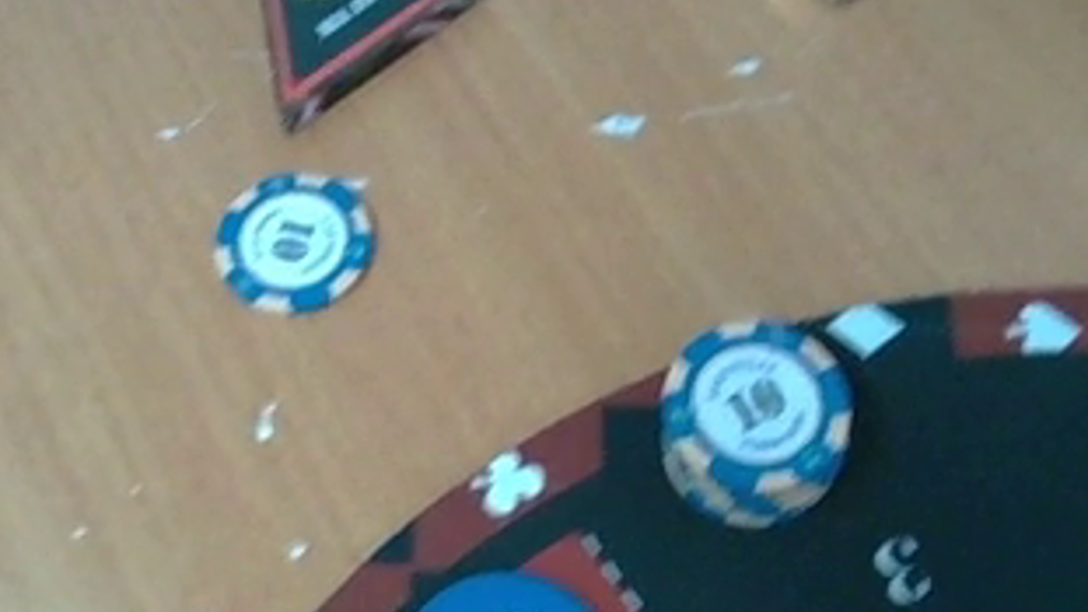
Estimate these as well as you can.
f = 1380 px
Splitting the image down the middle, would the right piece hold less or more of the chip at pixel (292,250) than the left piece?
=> less
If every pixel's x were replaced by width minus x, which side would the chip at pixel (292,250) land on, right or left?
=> right
